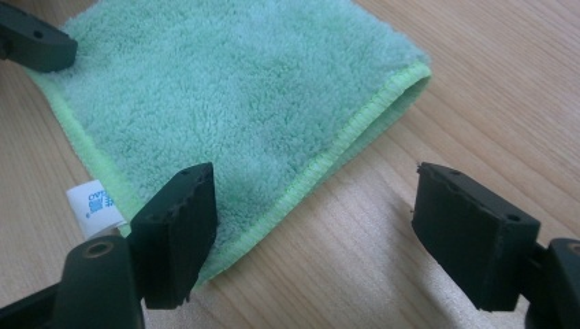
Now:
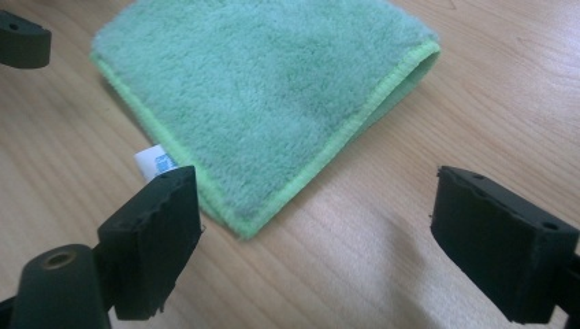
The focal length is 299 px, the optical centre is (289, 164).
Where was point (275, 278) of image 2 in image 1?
hidden
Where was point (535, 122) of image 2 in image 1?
out of view
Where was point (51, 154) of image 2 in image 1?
hidden
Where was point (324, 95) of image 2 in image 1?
moved
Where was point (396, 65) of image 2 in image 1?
moved
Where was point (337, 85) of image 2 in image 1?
moved
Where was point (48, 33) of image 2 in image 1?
moved
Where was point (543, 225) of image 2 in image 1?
on the gripper
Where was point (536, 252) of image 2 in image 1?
on the gripper
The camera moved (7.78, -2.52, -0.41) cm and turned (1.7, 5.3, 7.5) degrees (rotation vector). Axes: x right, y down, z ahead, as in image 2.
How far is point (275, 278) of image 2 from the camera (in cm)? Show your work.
In image 1: hidden, so can't triangulate
Depth by eye: about 11.5 cm
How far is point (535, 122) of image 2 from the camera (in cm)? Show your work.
In image 1: out of view, so can't triangulate
Depth by eye: about 13.9 cm
